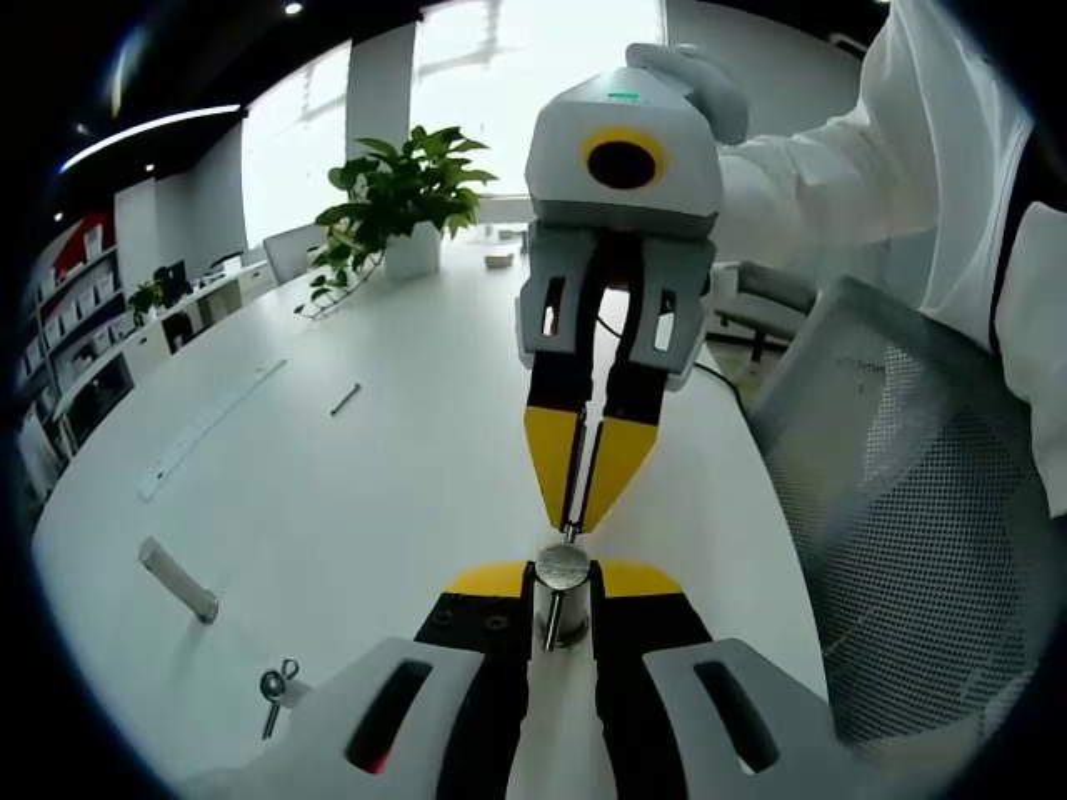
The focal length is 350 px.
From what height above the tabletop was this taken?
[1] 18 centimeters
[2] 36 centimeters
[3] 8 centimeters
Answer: [1] 18 centimeters
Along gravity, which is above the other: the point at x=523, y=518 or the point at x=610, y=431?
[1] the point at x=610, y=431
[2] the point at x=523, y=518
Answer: [1] the point at x=610, y=431
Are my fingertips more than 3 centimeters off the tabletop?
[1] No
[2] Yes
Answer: [2] Yes
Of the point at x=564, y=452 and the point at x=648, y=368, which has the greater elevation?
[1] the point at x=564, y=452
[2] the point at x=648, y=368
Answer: [2] the point at x=648, y=368
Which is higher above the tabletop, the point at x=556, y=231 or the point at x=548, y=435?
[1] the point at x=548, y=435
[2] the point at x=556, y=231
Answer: [2] the point at x=556, y=231
